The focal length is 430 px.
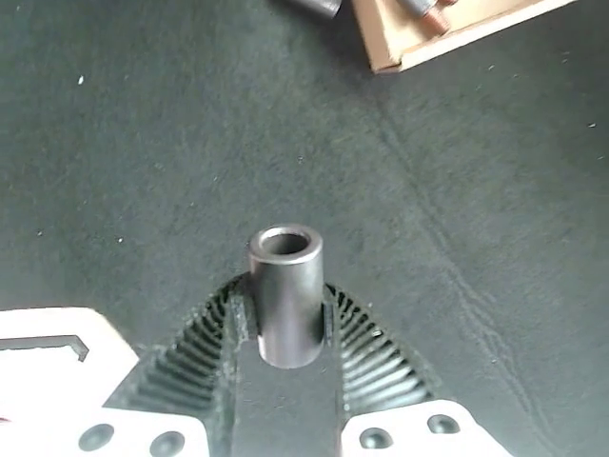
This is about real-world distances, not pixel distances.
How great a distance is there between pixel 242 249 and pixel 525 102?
23.5 centimetres

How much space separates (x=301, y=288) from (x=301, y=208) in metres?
0.18

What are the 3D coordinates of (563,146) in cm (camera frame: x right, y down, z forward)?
(20.5, -6.0, 33.8)

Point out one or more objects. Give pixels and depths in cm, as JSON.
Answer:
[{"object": "dark grey sleeve", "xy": [285, 286], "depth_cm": 11.4}]

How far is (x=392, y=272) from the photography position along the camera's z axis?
31.8 centimetres

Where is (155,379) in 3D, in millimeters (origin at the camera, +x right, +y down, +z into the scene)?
(-30, 32, 88)

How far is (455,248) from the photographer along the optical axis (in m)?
0.33

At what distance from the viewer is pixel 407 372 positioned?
0.303 feet

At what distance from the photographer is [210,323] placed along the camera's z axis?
107mm

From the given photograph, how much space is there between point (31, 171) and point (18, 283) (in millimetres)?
66

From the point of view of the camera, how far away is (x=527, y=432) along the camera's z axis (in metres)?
0.38

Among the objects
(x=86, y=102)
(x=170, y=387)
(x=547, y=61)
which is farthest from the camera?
(x=547, y=61)

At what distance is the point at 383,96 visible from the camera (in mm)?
291

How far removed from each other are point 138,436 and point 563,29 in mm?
377

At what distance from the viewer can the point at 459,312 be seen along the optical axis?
1.116 ft

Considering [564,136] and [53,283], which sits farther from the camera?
[564,136]

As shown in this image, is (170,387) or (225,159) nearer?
(170,387)

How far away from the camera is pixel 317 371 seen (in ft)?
1.03
